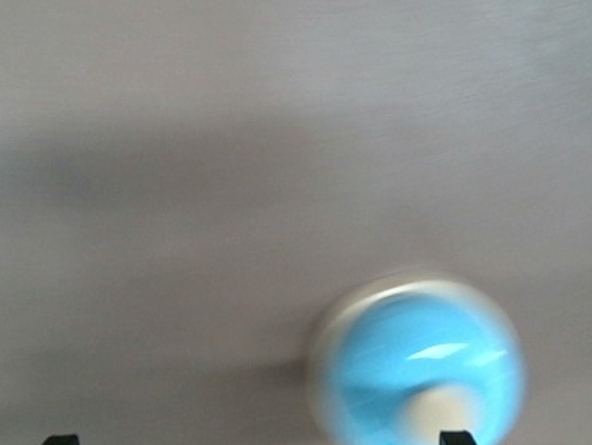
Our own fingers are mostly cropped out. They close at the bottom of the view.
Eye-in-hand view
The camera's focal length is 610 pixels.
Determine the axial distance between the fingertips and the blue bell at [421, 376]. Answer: 0.4 inches
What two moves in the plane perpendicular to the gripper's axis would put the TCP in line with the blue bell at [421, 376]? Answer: 1.8 inches to the right, 0.6 inches up
